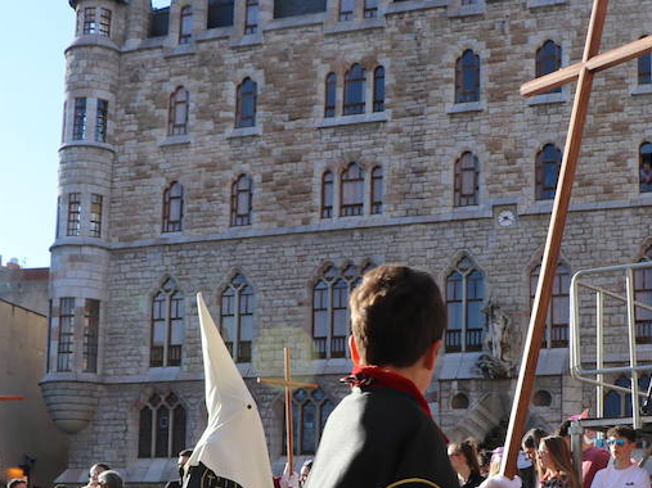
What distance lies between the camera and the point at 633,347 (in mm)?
10308

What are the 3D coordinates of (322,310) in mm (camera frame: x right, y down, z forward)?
(-88, 1727, 32929)

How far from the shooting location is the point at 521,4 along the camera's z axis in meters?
32.4

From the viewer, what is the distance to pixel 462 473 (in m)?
9.92

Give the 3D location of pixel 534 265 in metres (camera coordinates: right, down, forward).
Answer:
(4.99, 0.50, 30.12)

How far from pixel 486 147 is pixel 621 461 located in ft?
75.5

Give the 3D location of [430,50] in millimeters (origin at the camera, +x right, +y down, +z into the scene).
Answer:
(2726, -4969, 33343)

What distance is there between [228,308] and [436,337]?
1226 inches

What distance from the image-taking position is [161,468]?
3303 cm

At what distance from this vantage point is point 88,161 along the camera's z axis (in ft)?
118

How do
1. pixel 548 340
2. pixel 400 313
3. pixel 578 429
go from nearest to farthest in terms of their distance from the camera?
pixel 400 313 → pixel 578 429 → pixel 548 340

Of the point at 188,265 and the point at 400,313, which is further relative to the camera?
the point at 188,265

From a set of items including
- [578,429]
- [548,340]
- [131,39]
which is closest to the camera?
[578,429]

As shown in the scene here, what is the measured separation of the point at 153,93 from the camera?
3650 cm

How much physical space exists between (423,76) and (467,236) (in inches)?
181

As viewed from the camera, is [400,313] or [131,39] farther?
[131,39]

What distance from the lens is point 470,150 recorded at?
32067mm

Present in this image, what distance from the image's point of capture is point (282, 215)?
3397 centimetres

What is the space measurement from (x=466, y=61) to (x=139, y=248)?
10220 mm

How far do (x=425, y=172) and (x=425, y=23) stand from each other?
4055mm

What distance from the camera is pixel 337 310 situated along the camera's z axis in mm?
32741

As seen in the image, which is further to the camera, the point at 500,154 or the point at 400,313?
the point at 500,154

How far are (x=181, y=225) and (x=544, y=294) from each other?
105ft
